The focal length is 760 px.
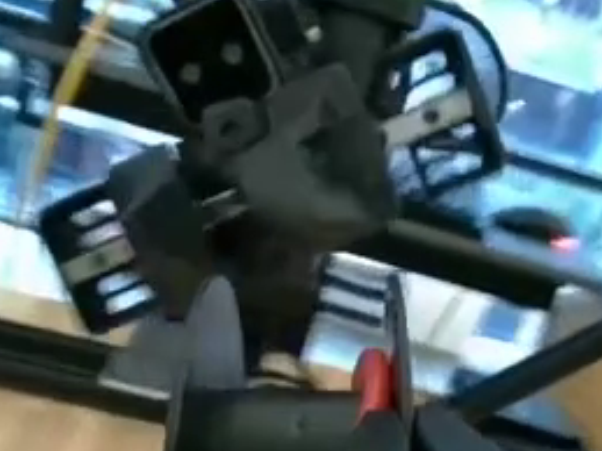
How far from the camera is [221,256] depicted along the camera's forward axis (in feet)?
0.976

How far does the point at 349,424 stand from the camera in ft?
0.393

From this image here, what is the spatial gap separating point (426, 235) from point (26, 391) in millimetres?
489

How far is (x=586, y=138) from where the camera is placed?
333.1 centimetres

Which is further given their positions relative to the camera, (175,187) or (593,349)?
(593,349)

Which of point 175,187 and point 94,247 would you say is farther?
point 94,247

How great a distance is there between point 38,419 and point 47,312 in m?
0.164

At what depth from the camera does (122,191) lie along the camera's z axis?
277 millimetres

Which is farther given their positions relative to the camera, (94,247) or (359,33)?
(359,33)

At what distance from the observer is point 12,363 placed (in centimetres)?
54.2

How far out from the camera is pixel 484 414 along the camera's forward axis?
55.0 centimetres

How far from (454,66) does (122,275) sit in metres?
0.153

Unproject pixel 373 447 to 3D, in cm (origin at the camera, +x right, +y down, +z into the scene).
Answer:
(0.8, 2.5, 8.3)

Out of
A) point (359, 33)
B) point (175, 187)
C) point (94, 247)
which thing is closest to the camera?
point (175, 187)

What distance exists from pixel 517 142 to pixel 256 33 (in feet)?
10.596

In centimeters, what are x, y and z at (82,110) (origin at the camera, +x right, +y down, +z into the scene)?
(-26.6, -13.8, 94.3)

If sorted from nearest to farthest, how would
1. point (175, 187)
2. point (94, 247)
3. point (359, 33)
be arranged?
1. point (175, 187)
2. point (94, 247)
3. point (359, 33)

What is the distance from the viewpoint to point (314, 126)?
0.265 meters

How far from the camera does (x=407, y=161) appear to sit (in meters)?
0.293

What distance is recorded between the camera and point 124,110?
0.928m

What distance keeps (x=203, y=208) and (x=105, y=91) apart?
2.261ft

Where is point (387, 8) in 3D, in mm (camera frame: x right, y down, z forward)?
(38, -95, 344)

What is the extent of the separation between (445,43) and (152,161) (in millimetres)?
116
